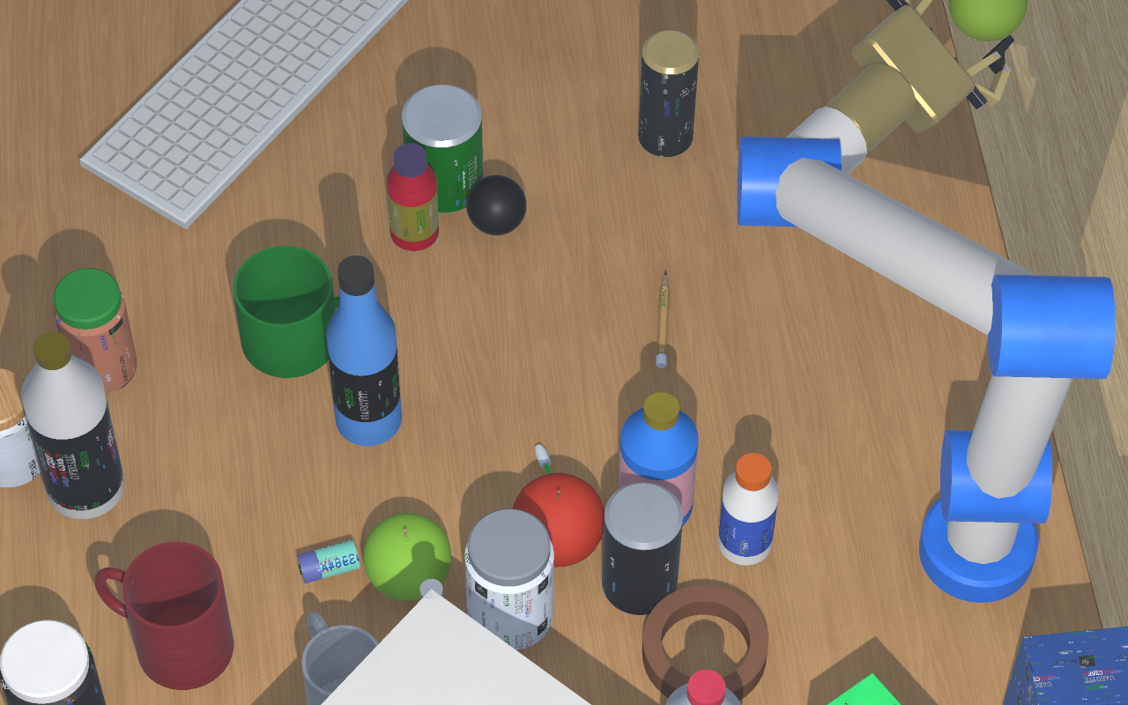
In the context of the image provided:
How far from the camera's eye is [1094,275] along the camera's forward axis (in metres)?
3.487

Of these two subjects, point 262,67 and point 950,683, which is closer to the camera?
point 950,683

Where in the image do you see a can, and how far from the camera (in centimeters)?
(668, 93), 272.7 centimeters

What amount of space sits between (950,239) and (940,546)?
360 millimetres

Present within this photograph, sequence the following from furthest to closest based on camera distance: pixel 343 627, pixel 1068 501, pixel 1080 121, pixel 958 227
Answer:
pixel 1080 121
pixel 958 227
pixel 1068 501
pixel 343 627

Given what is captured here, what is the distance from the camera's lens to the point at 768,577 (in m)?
2.556

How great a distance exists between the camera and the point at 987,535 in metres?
2.485

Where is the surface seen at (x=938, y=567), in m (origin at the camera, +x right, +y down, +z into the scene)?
(0.323, 0.185, 2.527)

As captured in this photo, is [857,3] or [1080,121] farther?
[1080,121]

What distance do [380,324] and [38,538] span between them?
0.365 meters

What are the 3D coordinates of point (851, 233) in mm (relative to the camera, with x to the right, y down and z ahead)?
(233, -97, 2365)

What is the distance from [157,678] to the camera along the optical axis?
2.483 metres

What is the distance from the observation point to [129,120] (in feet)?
9.221

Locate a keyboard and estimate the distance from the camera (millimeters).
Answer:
[231,100], 2826 millimeters

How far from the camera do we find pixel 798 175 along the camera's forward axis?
2444mm

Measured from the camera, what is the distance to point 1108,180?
3.566 metres

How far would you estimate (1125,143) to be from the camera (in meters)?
3.598

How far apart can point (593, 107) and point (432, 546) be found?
552 millimetres

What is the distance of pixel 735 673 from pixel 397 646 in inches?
12.92
